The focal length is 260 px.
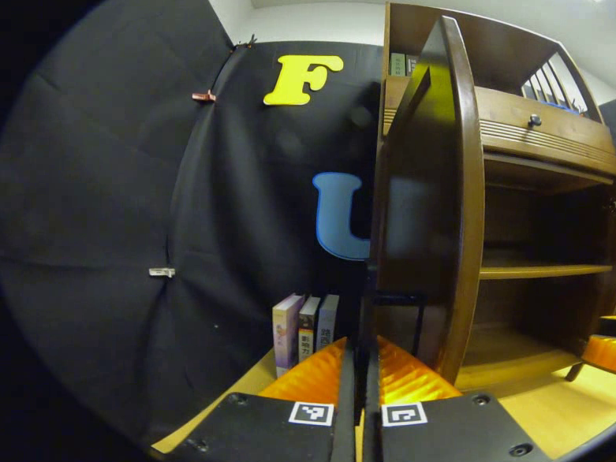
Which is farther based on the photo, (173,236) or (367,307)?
(173,236)

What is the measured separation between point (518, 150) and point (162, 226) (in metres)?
0.98

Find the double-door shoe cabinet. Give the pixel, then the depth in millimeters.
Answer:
[537, 144], 285 millimeters

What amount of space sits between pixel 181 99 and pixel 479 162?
3.156 feet

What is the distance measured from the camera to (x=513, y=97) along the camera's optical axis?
0.967 feet

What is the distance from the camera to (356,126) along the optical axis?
2.682 feet

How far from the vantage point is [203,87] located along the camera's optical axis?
31.39 inches

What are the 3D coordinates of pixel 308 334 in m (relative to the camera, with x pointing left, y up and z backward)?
(0.010, -0.260, -0.519)

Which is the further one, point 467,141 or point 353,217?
point 353,217

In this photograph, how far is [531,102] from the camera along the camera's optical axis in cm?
28.2

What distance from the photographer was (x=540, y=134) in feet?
0.92

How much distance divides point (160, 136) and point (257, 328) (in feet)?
2.67

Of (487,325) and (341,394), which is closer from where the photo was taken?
(341,394)

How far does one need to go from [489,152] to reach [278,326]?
57.4cm

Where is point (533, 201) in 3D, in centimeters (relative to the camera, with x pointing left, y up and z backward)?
(-71.8, 10.2, -56.8)

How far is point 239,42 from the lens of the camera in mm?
880

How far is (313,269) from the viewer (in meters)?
0.85

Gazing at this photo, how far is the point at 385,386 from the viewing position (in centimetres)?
7.7

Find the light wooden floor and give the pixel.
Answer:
(546, 412)
